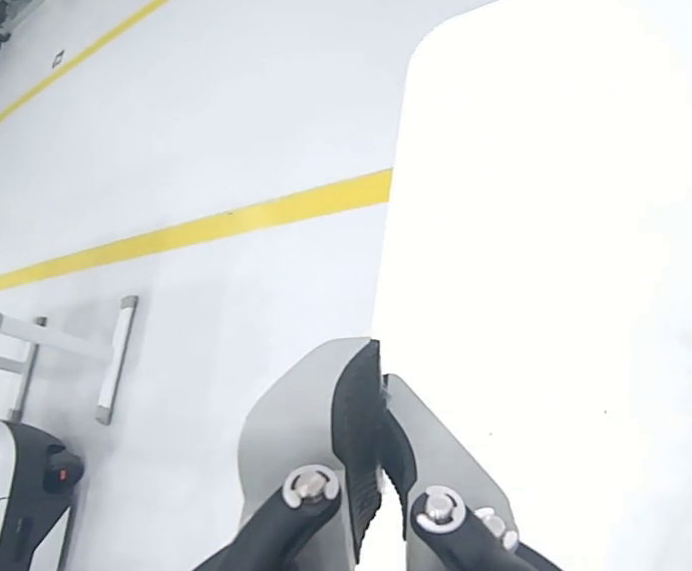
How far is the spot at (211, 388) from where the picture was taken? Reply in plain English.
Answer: Somewhere near 1.45 m.
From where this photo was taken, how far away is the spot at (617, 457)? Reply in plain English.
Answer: Roughly 0.30 m.
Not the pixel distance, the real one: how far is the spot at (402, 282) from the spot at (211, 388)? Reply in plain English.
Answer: They're about 1.14 m apart.
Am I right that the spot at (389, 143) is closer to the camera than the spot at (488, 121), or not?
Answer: no
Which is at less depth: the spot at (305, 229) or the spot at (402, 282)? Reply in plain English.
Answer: The spot at (402, 282) is closest.
